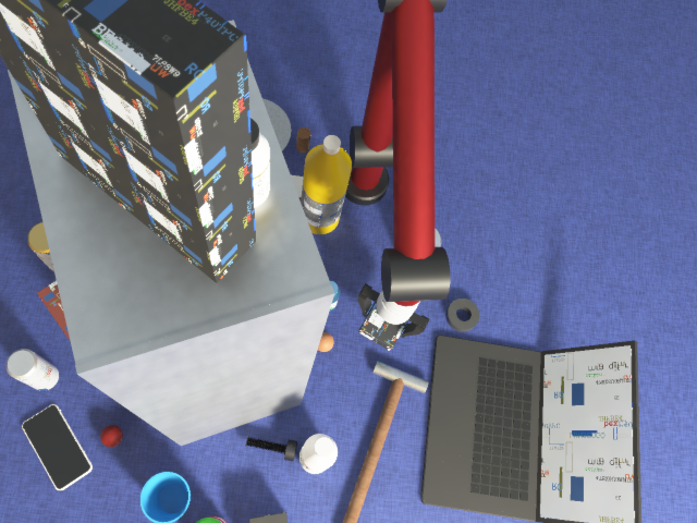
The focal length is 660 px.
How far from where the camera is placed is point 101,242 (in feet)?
2.000

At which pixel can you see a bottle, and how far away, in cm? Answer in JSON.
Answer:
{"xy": [318, 453], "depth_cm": 103.8}

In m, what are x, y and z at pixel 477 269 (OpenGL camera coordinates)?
(0.279, -0.018, -1.434)

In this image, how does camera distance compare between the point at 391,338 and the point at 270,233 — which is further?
the point at 391,338

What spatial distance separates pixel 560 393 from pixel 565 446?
0.332 feet

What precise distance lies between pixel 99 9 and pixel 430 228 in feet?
2.270

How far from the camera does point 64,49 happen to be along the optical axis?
384mm

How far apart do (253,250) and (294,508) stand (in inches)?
29.96

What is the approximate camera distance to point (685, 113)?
164.4 centimetres

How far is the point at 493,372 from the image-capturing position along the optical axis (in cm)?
134.4

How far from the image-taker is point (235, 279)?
0.612 meters

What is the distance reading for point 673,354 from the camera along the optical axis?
141.6 centimetres

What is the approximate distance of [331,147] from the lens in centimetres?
114.3

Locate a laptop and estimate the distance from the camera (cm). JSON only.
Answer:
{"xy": [535, 432], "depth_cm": 131.2}

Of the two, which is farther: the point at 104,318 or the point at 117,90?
the point at 104,318

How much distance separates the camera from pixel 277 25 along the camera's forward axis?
160.1 cm

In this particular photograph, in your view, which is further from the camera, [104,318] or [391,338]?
[391,338]

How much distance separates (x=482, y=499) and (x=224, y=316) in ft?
2.800

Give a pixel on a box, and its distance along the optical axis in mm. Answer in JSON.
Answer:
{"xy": [143, 110], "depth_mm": 375}

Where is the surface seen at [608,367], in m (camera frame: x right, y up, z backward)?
(0.485, -0.198, -1.242)
